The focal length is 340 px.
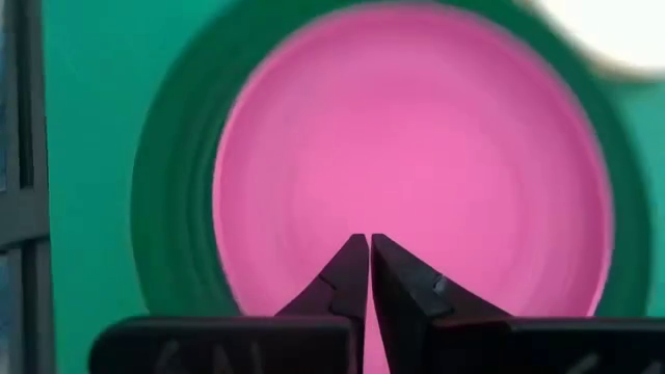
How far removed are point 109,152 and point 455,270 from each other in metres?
0.19

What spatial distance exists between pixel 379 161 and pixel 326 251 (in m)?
0.06

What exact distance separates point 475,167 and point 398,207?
5.0cm

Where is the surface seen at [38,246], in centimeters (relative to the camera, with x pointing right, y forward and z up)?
(-14.6, 16.5, -2.9)

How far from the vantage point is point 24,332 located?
0.16 meters

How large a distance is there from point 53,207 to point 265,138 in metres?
0.11

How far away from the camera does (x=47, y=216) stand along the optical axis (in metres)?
0.17

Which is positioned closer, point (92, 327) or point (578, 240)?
point (92, 327)

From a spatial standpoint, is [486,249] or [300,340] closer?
[300,340]

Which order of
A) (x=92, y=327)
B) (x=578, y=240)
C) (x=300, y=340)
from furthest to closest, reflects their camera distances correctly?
(x=578, y=240)
(x=92, y=327)
(x=300, y=340)

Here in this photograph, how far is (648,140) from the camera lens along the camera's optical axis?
8.74 inches

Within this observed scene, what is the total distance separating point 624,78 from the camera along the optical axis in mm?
224

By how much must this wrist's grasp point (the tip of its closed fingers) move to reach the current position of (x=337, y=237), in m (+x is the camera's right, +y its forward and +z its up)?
(-0.009, 0.060, -0.006)

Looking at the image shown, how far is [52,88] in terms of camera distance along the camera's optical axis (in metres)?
0.17

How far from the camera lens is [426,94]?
0.621ft

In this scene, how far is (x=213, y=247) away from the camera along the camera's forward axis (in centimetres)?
15.5

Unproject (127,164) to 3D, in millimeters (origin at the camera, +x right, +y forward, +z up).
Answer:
(-107, 172, 13)

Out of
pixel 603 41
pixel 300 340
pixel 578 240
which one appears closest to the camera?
pixel 300 340

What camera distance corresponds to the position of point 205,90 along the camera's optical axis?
163 mm

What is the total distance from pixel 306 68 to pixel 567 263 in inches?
6.92

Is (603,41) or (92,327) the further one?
(603,41)

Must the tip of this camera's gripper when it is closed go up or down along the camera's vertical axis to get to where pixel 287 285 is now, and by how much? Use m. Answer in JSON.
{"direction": "down", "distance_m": 0.027}

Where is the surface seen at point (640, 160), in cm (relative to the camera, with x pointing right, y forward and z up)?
(19.9, 21.7, 1.9)

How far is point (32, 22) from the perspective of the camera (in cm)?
18.3

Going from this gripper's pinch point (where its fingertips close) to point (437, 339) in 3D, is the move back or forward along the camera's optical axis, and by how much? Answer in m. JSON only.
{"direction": "back", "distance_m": 0.055}

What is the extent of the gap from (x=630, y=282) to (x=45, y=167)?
1.097 ft

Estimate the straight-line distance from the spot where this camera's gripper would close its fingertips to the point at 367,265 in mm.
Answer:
26
